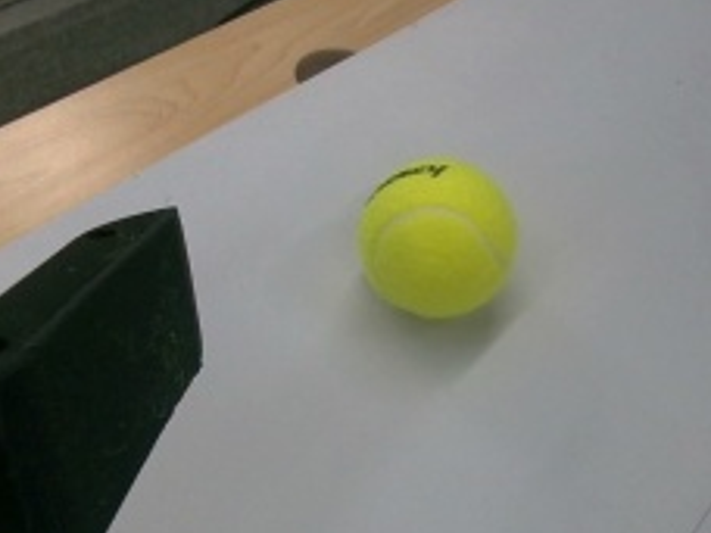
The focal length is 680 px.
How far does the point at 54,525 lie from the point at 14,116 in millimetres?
1492

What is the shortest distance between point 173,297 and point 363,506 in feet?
0.584

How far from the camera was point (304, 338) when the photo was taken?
0.294 metres

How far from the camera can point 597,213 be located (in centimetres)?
33.8

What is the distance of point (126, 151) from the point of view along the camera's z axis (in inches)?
15.71

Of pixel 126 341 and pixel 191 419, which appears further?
pixel 191 419

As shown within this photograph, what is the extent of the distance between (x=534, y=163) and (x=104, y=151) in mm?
237

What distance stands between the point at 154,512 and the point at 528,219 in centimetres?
21.2

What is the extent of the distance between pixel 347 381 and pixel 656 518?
0.133 meters

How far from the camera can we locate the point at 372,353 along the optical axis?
0.288 metres

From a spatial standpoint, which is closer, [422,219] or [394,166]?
[422,219]

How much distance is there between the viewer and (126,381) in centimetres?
8.3

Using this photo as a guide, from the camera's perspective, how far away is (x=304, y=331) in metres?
0.296

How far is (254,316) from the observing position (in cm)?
30.1

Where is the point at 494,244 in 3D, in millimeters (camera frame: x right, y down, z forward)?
(55, -8, 260)

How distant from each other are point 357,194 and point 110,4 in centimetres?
150.5

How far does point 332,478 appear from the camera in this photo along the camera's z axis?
25.5 cm

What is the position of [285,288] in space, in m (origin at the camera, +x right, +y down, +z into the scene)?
(-0.030, 0.010, 0.311)

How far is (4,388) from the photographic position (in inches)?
2.56

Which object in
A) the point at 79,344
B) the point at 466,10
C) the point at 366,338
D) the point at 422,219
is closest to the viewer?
the point at 79,344

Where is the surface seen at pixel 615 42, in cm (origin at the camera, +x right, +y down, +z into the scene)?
(17.2, -14.8, 43.2)

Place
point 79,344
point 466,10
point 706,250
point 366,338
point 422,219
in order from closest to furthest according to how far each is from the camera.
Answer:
point 79,344 → point 422,219 → point 366,338 → point 706,250 → point 466,10
